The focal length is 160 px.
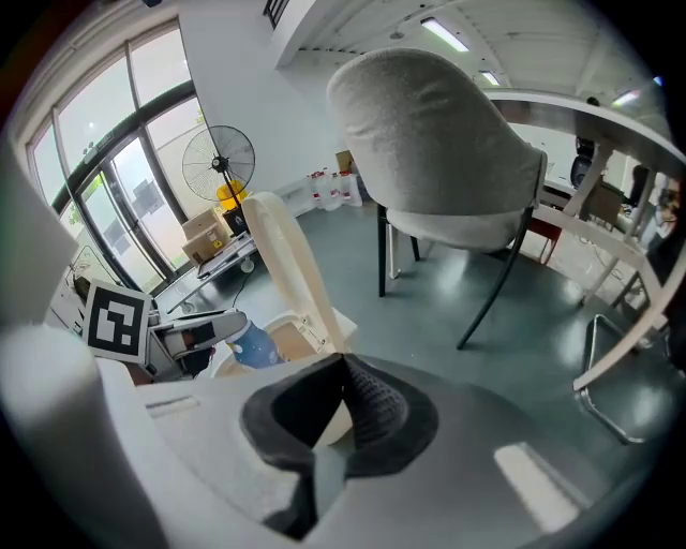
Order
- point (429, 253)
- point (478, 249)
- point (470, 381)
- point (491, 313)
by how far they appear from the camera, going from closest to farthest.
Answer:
point (478, 249) < point (470, 381) < point (491, 313) < point (429, 253)

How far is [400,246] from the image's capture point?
1152mm

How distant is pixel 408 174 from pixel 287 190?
8.151 ft

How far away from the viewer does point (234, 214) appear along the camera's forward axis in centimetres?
185.8

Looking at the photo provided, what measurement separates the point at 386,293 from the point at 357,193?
1836 mm

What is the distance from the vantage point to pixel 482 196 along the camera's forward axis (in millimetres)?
201

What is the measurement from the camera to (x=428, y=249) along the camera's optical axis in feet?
3.405

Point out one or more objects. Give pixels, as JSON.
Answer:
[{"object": "lid", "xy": [284, 258]}]

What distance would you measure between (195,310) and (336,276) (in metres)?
1.424

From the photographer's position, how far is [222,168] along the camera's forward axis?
128.7cm

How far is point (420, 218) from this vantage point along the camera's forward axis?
359mm

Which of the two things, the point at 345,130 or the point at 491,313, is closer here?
the point at 345,130

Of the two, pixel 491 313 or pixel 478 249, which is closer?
pixel 478 249

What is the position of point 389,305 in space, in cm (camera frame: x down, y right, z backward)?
(15.5, 22.8, -79.0)

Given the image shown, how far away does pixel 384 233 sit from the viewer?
2.107ft

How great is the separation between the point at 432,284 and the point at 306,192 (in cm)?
235.7

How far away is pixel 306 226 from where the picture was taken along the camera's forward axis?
79.22 inches

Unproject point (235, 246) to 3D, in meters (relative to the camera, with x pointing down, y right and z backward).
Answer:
(-0.311, -1.204, -1.590)
